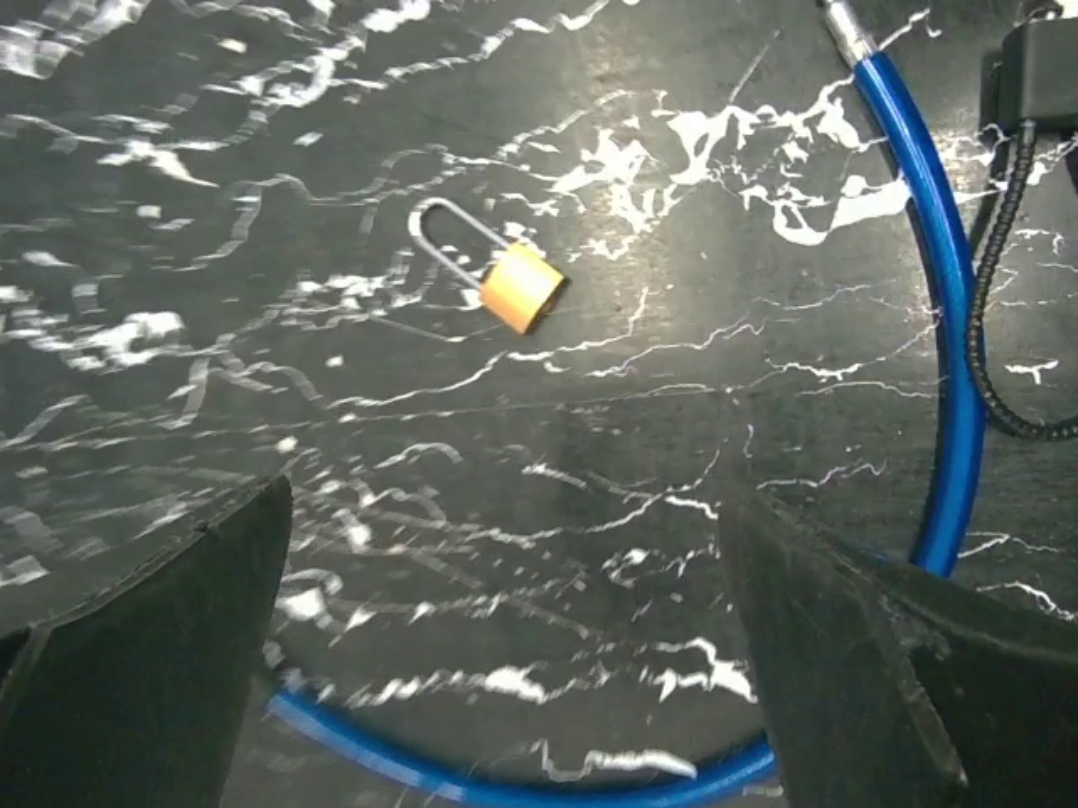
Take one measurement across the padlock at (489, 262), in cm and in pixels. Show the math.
True size ≈ 7.6 cm
Opposite edges: (418, 204), (548, 311)
Size in pixels = √((548 − 418)² + (311 − 204)²) = 168 px
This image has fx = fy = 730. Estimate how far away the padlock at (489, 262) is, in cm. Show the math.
Depth = focal length × true size / size in pixels = 730 × 7.6 / 168 = 33.0 cm
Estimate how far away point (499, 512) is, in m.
0.33
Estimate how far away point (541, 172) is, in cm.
30.5
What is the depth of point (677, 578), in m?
0.31
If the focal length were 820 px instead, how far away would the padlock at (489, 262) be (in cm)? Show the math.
Depth = focal length × true size / size in pixels = 820 × 7.6 / 168 = 37.1 cm
